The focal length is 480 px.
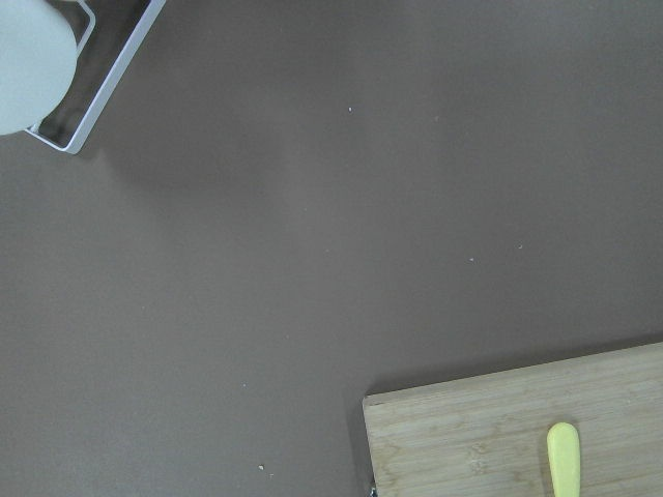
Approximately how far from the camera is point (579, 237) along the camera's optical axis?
34.6 centimetres

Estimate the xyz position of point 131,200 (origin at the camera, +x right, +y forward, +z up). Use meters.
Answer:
(-0.140, 0.335, 0.036)

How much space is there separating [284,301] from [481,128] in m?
0.18

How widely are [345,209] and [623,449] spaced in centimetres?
26.0

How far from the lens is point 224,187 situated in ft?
1.10

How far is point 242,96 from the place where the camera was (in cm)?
33.4

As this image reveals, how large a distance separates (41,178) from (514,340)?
13.84 inches

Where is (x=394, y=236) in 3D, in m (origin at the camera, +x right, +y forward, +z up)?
(0.044, 0.342, 0.010)

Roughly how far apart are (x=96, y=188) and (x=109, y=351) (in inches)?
4.50

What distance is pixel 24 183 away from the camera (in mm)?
332

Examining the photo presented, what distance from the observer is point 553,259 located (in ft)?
1.14

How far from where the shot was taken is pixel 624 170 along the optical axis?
13.55 inches

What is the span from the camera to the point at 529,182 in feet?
1.12

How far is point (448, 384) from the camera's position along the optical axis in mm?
341

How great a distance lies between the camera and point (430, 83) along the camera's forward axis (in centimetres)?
33.7

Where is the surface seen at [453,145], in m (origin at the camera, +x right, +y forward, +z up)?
(0.085, 0.340, 0.075)

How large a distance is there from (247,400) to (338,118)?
0.21 metres

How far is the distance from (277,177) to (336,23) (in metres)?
0.11
